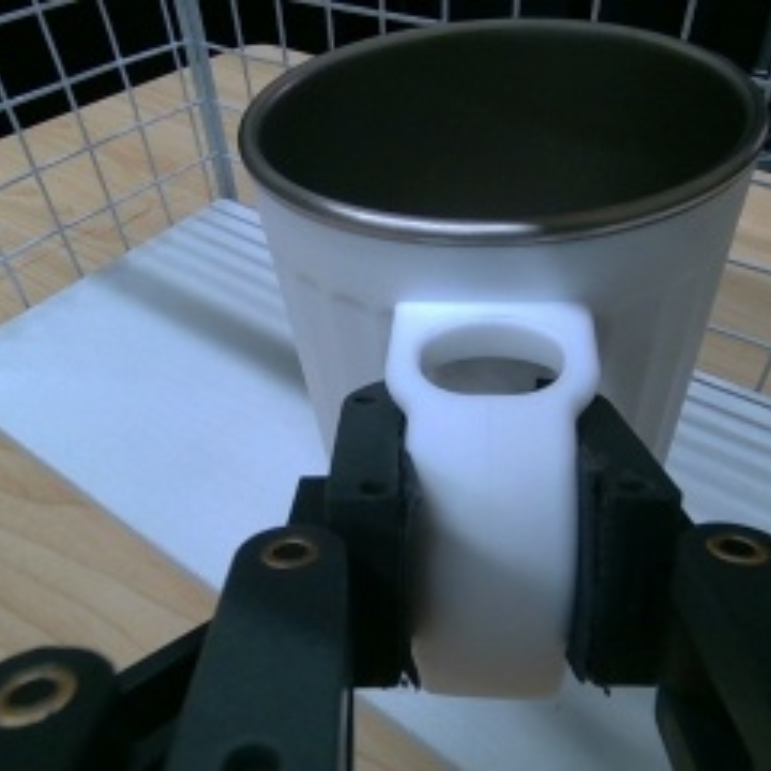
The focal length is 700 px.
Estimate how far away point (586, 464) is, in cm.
7.4
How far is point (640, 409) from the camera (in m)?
0.114
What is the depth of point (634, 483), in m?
0.070
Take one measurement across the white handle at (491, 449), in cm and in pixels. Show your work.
Physical size ≈ 4.7 cm
Opposite edges: (491, 303), (491, 695)
Apparent size = 695 − 303 = 392 px
